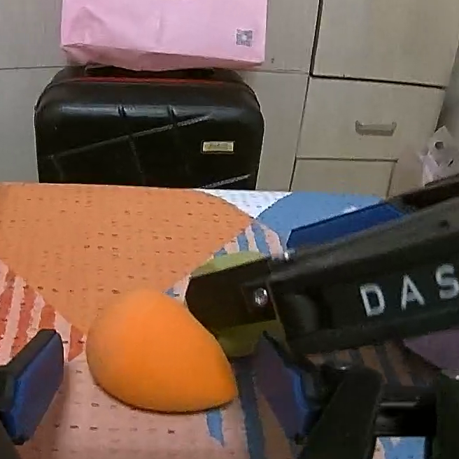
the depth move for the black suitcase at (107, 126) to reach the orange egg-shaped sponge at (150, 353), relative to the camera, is closer
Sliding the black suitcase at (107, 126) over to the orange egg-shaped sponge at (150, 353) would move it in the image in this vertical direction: down.
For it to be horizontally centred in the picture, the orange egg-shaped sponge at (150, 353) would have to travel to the right.
